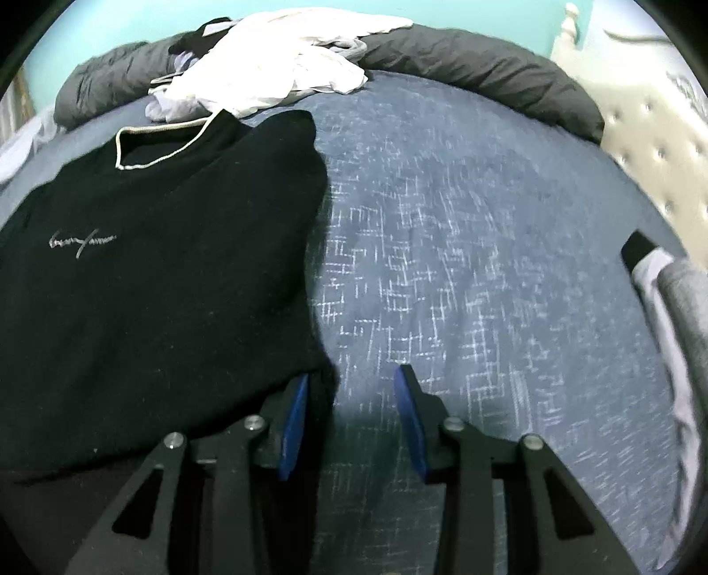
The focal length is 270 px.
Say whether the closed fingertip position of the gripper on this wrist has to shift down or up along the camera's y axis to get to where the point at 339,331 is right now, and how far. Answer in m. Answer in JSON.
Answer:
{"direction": "up", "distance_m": 0.024}

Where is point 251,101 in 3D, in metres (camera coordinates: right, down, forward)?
(-0.137, -0.272, 0.269)

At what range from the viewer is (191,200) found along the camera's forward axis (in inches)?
5.17

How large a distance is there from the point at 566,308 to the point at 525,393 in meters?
0.080

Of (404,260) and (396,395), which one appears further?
(404,260)

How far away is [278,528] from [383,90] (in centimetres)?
58.2

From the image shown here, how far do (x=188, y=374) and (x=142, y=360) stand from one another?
24 millimetres

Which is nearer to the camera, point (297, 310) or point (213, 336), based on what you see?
point (213, 336)

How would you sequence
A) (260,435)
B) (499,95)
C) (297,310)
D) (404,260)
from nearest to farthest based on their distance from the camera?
(260,435), (297,310), (404,260), (499,95)

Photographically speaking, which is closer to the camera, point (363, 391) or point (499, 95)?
point (363, 391)

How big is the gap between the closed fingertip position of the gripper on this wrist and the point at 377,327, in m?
0.027

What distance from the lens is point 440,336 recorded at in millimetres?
130

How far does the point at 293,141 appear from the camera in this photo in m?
0.152

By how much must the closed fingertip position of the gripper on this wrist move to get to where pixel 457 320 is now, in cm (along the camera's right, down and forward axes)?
(5.4, -2.8, 0.7)

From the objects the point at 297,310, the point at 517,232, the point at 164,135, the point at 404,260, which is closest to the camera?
the point at 297,310

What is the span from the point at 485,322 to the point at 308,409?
10.2 cm

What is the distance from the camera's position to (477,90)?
449 millimetres

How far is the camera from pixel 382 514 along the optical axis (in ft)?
0.281

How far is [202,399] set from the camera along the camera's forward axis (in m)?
0.086

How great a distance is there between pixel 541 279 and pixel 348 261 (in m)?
0.137

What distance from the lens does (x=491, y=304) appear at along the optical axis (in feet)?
0.471

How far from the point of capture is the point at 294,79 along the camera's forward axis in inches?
12.17

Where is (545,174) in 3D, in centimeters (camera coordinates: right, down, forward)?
(25.9, -17.5, 26.7)

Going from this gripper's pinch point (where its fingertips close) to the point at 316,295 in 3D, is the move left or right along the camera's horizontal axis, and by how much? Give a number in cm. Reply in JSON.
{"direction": "left", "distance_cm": 2.0}

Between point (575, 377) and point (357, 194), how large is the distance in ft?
0.628

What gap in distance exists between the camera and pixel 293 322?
4.42 inches

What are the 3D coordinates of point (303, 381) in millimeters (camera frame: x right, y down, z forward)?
(-19, 30, 101)
